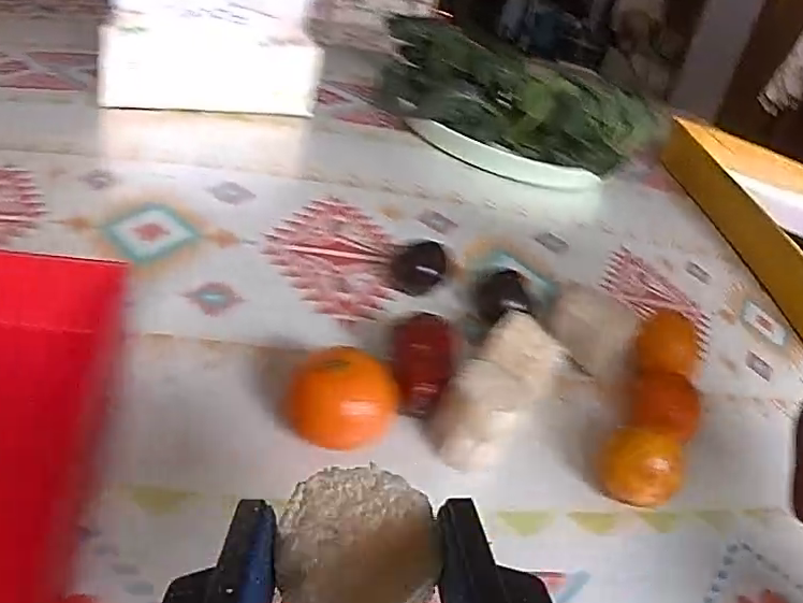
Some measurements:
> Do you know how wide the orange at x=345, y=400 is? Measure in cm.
3.6 cm.
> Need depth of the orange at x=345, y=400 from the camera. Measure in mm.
213 mm.
